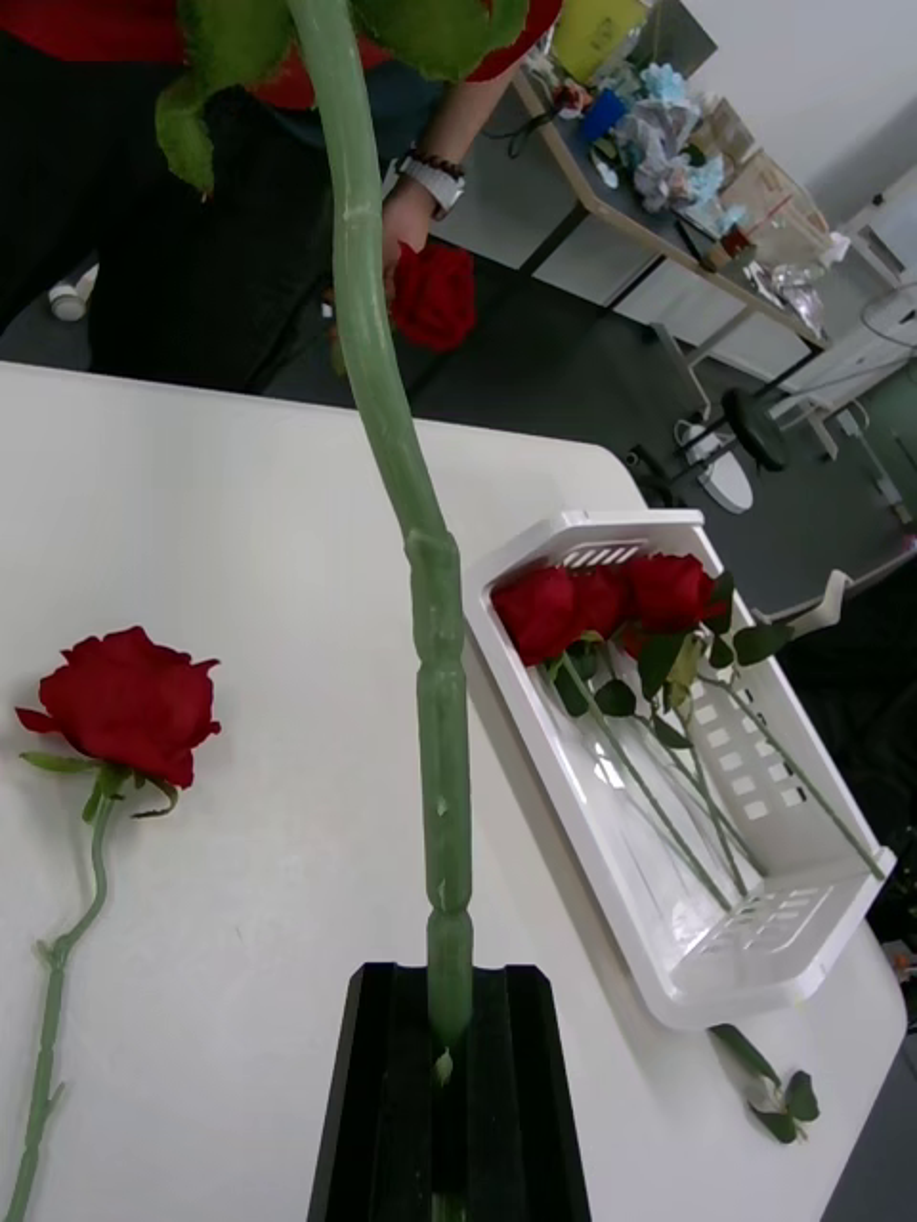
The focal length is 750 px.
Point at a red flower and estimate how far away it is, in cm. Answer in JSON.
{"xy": [134, 701], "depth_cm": 34.8}
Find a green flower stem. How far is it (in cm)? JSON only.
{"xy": [860, 850], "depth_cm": 64.3}
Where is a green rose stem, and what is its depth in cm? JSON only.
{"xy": [106, 787], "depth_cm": 35.5}
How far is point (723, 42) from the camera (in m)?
2.275
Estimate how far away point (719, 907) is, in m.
0.641
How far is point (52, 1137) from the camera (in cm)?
30.2
